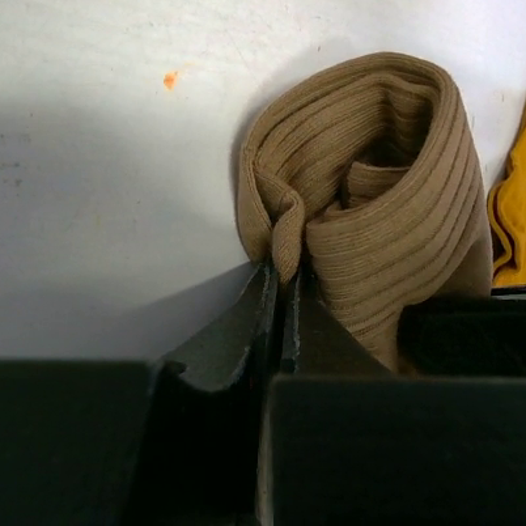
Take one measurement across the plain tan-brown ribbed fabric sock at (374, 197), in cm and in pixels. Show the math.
Real size: about 7.4 cm
Opposite edges: (289, 91), (451, 293)
Size in pixels = sqrt((451 - 289)^2 + (293 - 91)^2) = 259 px
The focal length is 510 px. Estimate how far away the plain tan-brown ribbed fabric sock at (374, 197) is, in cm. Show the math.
Distance from the camera = focal length * real size / size in pixels = 510 * 7.4 / 259 = 14.6 cm
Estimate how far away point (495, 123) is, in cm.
32.9
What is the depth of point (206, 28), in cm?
13.4
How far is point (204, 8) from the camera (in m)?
0.134
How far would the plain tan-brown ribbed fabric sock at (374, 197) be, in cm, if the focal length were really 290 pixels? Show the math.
Distance from the camera = focal length * real size / size in pixels = 290 * 7.4 / 259 = 8.3 cm
